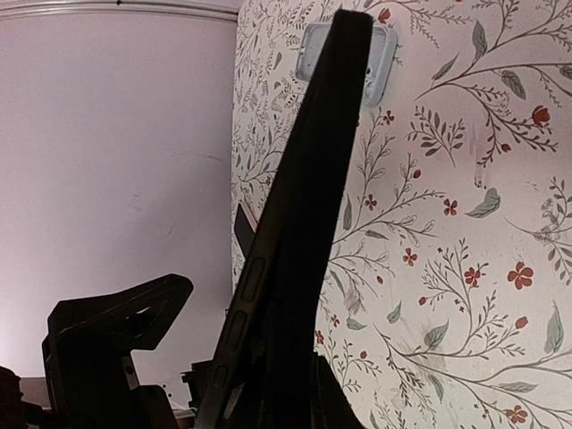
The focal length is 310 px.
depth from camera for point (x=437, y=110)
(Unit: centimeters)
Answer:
19 centimeters from the camera.
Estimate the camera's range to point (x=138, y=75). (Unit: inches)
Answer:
That's 22 inches.
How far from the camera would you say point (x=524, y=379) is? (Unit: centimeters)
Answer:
13 centimeters.
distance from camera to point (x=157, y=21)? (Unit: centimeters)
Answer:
Estimated at 56 centimeters.
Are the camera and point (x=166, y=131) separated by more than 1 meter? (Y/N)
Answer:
N.
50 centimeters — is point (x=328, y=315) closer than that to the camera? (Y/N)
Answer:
Y.
